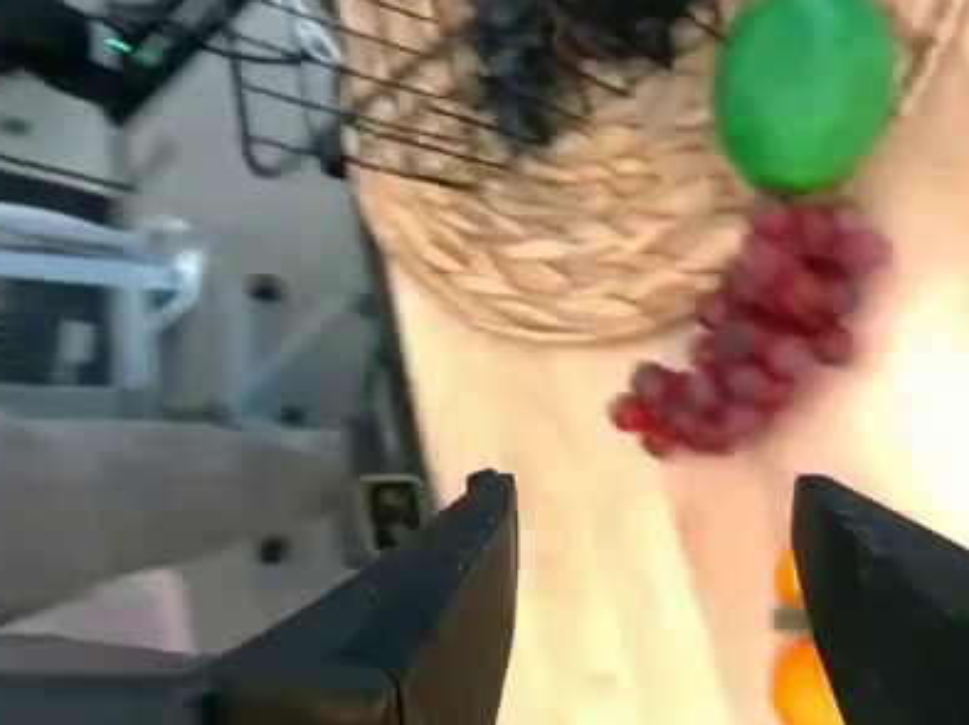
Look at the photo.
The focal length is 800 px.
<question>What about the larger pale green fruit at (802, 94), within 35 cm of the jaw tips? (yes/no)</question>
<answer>yes</answer>
